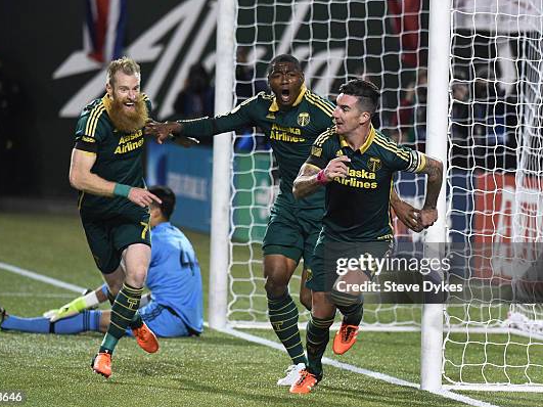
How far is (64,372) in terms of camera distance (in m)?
15.9

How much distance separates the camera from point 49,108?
132 ft

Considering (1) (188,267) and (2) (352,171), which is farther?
(1) (188,267)

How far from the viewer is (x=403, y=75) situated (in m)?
34.5

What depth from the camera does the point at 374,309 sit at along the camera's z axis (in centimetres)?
2311

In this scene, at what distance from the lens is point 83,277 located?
85.2 feet

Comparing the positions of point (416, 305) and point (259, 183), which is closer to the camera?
point (416, 305)

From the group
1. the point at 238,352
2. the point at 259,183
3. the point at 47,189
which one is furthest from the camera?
the point at 47,189

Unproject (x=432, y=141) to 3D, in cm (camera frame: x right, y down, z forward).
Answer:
(94, -36, 1531)

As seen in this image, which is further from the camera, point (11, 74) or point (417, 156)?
point (11, 74)

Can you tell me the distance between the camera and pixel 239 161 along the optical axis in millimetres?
31609

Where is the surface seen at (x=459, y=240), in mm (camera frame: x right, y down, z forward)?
(1730, 343, 24143)

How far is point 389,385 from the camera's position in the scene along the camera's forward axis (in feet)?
52.4

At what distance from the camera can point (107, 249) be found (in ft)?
53.3

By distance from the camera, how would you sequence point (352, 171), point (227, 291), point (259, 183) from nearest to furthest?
point (352, 171) → point (227, 291) → point (259, 183)

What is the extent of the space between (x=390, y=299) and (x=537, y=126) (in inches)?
173

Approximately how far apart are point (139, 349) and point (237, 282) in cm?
722

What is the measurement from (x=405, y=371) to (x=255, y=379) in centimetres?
144

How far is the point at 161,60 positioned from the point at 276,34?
4.15 meters

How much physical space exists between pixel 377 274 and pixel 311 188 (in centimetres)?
132

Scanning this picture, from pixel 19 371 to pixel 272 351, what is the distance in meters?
3.07

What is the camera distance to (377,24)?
106ft

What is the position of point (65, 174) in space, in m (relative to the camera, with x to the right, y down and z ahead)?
(-3.16, -0.45, 40.37)
